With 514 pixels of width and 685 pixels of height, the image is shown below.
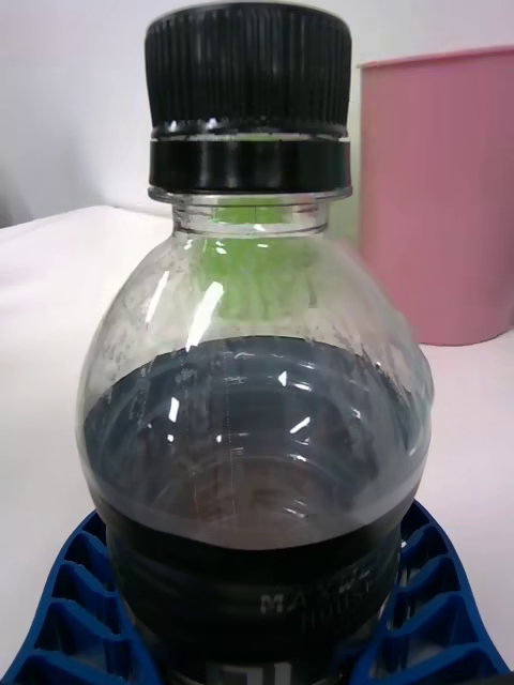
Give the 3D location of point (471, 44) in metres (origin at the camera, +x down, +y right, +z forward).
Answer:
(-0.283, 0.205, 0.390)

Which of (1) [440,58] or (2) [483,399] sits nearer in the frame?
(1) [440,58]

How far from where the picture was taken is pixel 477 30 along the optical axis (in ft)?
1.258

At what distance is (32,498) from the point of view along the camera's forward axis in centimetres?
26.3

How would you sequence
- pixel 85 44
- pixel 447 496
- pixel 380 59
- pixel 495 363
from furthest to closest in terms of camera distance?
pixel 85 44, pixel 380 59, pixel 495 363, pixel 447 496

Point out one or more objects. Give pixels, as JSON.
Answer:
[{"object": "bottle", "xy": [258, 407]}]

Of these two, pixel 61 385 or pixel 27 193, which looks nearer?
pixel 61 385

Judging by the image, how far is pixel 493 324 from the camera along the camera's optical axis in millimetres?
370

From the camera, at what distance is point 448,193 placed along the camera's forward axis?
0.311 meters

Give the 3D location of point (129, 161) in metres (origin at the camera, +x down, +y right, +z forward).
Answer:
(-0.378, -0.252, 0.855)

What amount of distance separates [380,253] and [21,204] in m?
1.398

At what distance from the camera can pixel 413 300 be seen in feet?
1.197

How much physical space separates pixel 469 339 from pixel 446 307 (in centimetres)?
4.1

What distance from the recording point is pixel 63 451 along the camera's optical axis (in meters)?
0.299

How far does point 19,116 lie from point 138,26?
626mm

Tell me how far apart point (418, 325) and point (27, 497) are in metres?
0.330

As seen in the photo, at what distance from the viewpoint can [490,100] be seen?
0.273 meters

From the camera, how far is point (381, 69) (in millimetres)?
300
